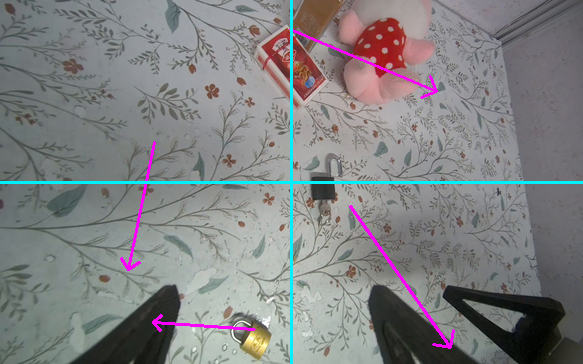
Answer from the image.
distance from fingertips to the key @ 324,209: 0.182 metres.
